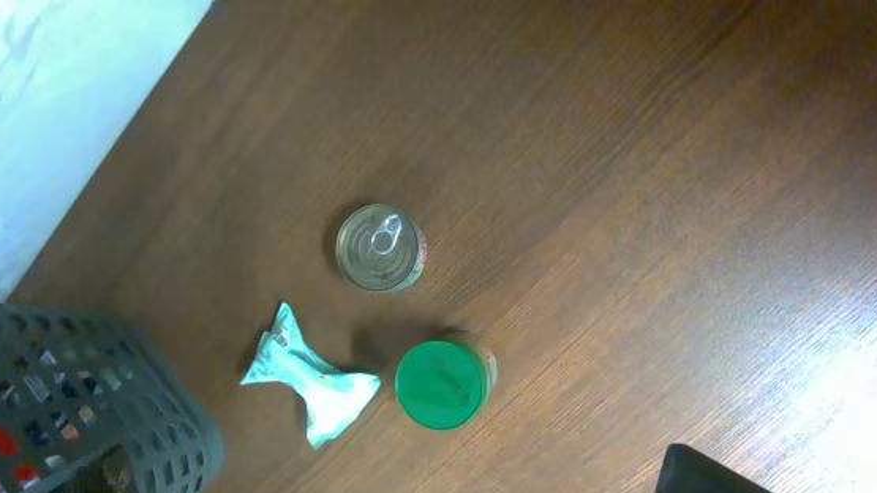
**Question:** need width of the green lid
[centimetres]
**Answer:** Around 6.6 cm

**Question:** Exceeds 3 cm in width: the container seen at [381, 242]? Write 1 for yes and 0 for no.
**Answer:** 1

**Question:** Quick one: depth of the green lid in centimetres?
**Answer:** Around 37.2 cm

